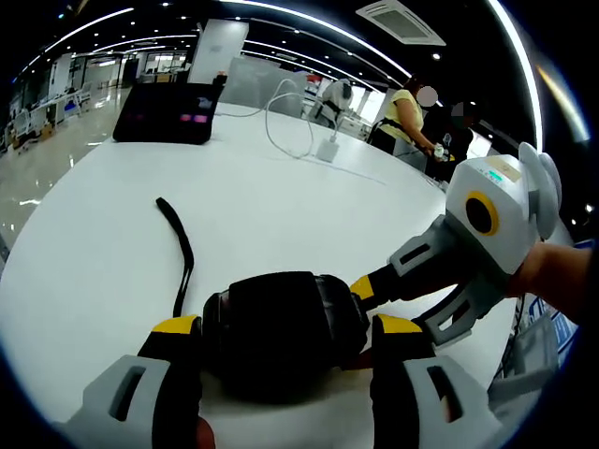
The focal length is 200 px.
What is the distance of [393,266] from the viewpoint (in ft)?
0.47

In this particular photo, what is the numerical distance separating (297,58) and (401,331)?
661.9 centimetres

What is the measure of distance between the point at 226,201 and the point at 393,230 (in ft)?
0.96

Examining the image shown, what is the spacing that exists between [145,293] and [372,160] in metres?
0.85

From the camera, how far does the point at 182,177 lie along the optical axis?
25.9 centimetres

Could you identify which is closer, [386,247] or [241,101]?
[386,247]

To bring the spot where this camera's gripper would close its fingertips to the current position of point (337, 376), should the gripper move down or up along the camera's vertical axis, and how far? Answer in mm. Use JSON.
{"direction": "down", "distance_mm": 66}

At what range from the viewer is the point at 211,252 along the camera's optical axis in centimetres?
18.4

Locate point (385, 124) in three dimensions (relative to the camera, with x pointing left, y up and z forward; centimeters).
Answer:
(-65.3, 72.9, 117.7)

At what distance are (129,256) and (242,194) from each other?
174mm

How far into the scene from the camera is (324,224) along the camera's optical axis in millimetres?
282

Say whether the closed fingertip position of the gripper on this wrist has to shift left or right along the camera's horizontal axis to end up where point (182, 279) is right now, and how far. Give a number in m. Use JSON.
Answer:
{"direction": "left", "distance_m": 0.097}

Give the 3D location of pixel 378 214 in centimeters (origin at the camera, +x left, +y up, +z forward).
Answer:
(-16.9, 2.4, 37.1)

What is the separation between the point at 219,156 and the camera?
34.0 centimetres

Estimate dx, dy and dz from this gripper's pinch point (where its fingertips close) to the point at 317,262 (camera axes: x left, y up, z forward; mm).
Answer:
(-23, 18, 105)

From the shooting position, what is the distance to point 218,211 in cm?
23.0

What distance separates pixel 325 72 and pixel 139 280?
22.024 feet

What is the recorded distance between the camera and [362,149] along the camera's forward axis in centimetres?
88.7

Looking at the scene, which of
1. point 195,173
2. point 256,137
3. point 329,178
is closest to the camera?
point 195,173

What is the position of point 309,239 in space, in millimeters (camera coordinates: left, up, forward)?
(-19, -17, 245)

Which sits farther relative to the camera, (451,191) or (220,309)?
(451,191)

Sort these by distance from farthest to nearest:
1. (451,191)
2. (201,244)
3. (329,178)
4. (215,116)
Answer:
1. (215,116)
2. (329,178)
3. (201,244)
4. (451,191)

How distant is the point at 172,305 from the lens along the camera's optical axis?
129 millimetres

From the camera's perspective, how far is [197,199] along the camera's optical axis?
234 millimetres

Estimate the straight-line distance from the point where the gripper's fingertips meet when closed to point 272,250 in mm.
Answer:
106

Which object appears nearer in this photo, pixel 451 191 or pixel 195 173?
pixel 451 191

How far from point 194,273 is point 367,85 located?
6.83m
